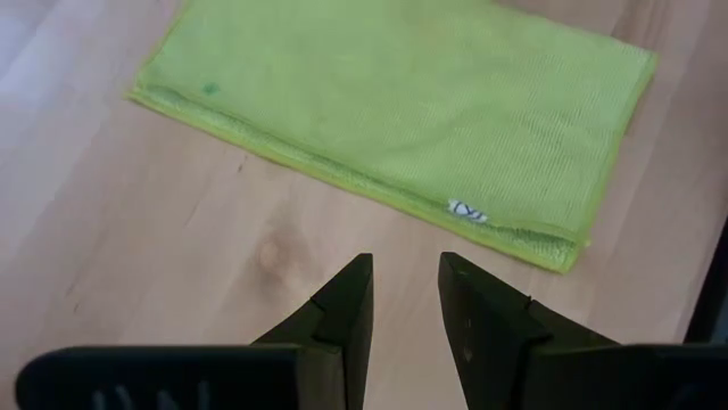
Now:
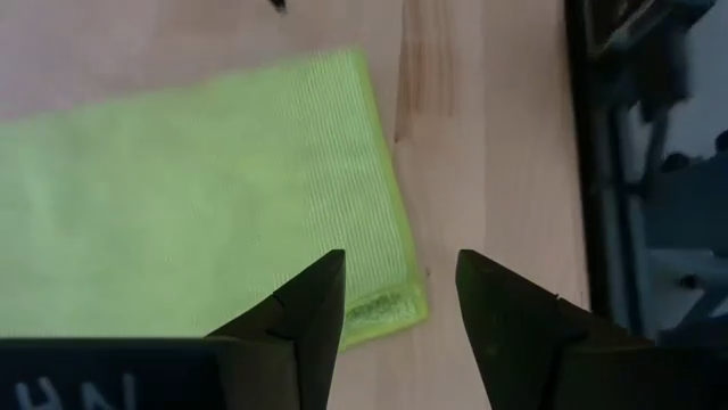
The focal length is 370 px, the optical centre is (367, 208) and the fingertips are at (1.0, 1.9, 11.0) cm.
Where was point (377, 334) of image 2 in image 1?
[523, 257]
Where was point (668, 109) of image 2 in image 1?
out of view
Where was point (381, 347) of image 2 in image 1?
[516, 267]
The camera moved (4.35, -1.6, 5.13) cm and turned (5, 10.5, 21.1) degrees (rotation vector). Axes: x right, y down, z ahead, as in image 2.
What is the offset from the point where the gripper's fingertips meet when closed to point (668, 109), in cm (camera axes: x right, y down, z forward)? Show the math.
In image 1: out of view, so can't triangulate
Estimated depth: about 17.0 cm
Right of the camera: about 14.1 cm
Down from the camera: about -4.6 cm
From the fingertips = (right, down, depth) - fingertips = (14.1, -4.6, 17.0) - (1.0, 1.9, 11.0) = (13.1, -6.5, 6.0) cm
Between the fingers? no
